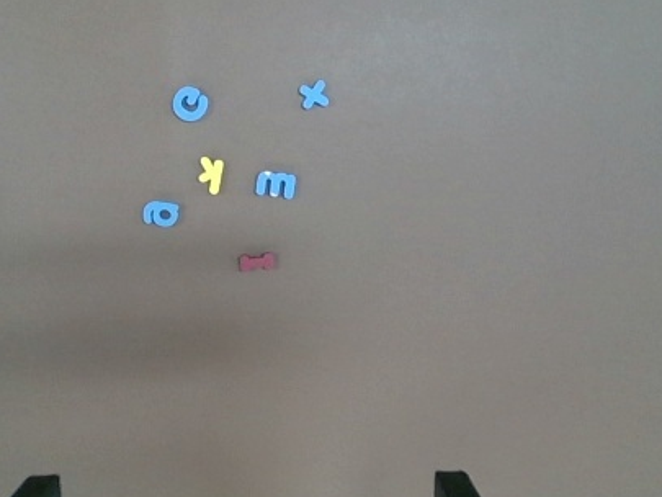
How much distance separates the camera from point 388,92? A rough figure will do.
approx. 61 cm
I want to know how far point 46,123 is from the camera. A rough figure will do.
approx. 59 cm
What depth would a depth sensor at the camera report for point 175,349? A rough figure will do.
approx. 64 cm
What's the camera's distance to point 147,419? A rough figure will do.
approx. 65 cm
Straight-line distance, point 226,381 to point 147,419? A rough figure will do.
approx. 9 cm
